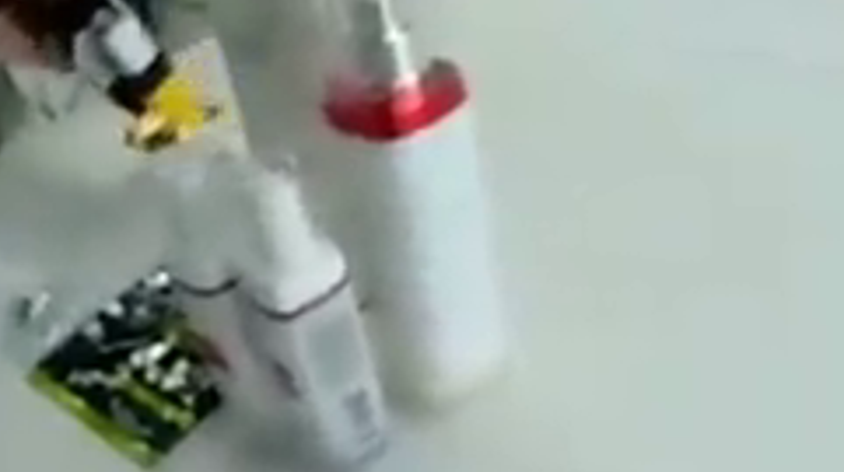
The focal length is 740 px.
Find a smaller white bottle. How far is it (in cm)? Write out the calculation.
Position in the image: (313, 347)
Opposite edges: (251, 332), (355, 301)
Apparent size = √((355 - 251)² + (332 - 301)²) = 109 px
True size ≈ 3.3 cm
Depth = focal length · true size / apparent size = 740 · 3.3 / 109 = 22.4 cm
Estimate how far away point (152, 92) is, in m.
0.411
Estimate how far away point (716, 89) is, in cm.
45.0
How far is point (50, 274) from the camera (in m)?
0.421
